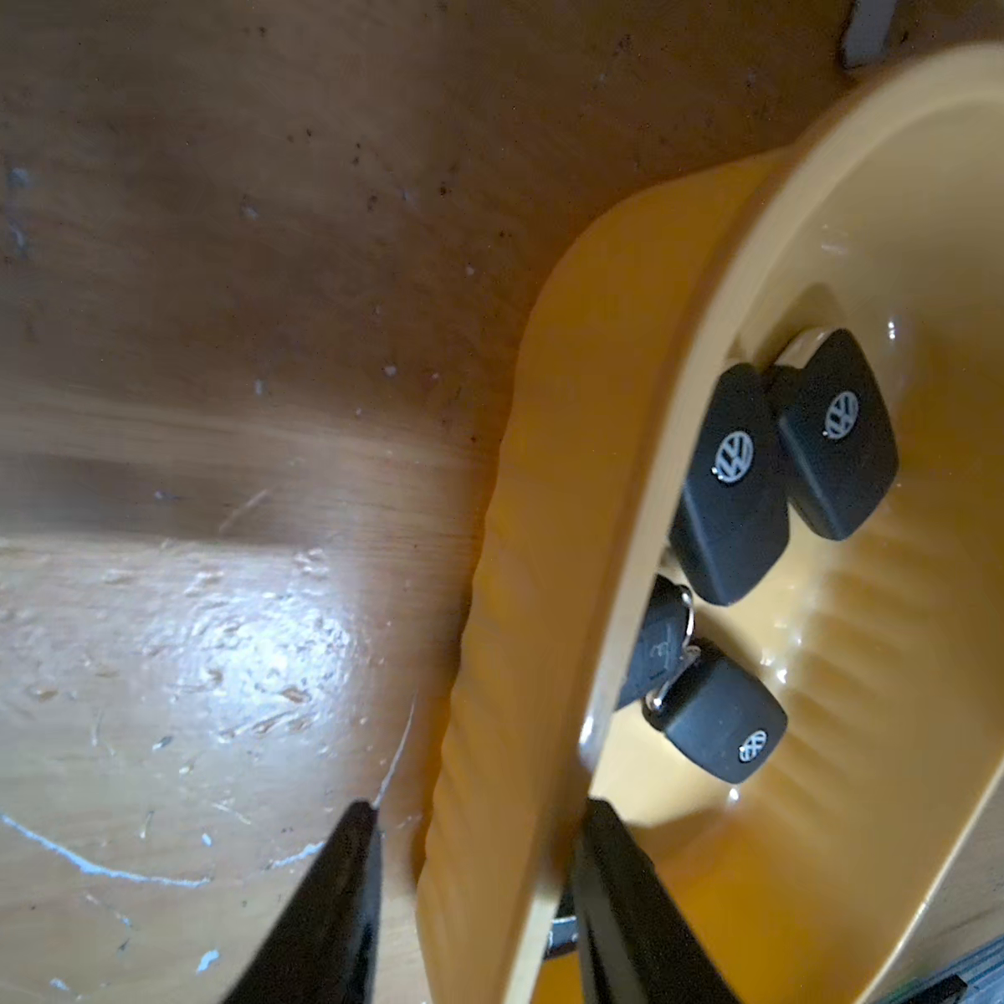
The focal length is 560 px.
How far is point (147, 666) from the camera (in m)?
0.120
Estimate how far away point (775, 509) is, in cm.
15.9
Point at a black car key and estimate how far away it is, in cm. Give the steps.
Location: (823, 391)
Opposite edges: (813, 333), (855, 530)
Span in the image = sqrt((855 - 813)^2 + (530 - 333)^2) = 201 px
Physical span ≈ 5.9 cm
Depth = focal length * physical span / span in the image = 560 * 5.9 / 201 = 16.4 cm
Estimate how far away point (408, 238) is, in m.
0.112
